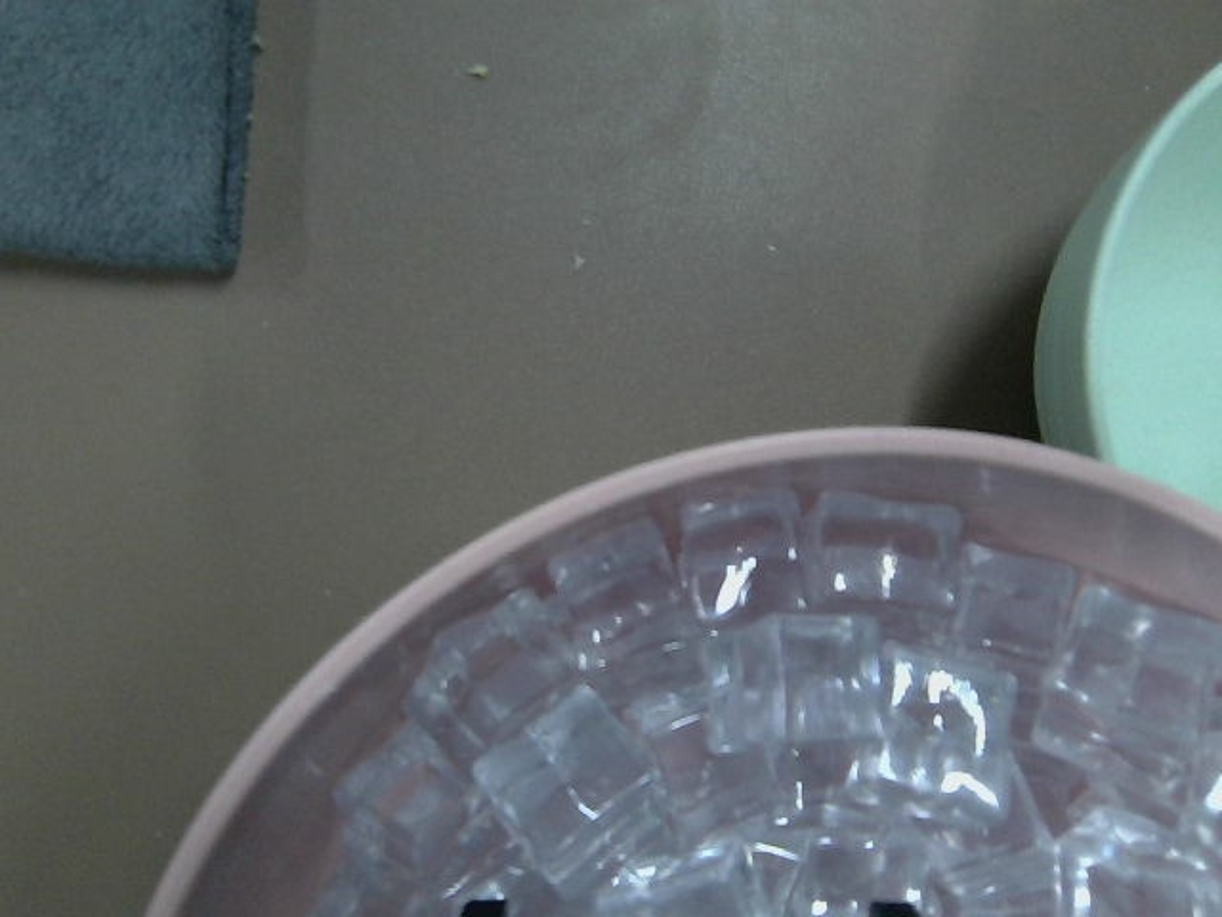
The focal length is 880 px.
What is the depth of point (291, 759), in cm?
11.7
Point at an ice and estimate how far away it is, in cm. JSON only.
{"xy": [739, 572], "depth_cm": 15.3}
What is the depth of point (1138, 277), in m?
0.21
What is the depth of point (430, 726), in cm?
14.9
